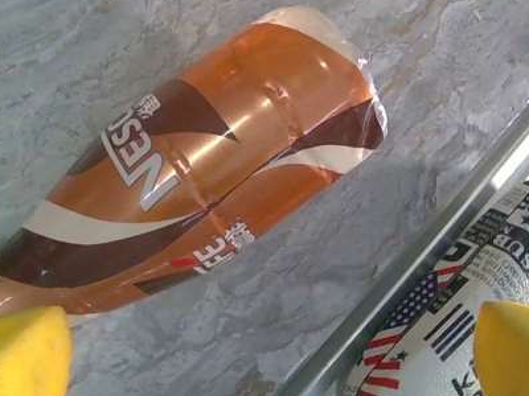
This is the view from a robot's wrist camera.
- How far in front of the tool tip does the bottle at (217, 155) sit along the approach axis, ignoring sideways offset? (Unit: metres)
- Roughly 0.054 metres ahead of the tips.
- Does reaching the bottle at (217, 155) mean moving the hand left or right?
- Looks like left.
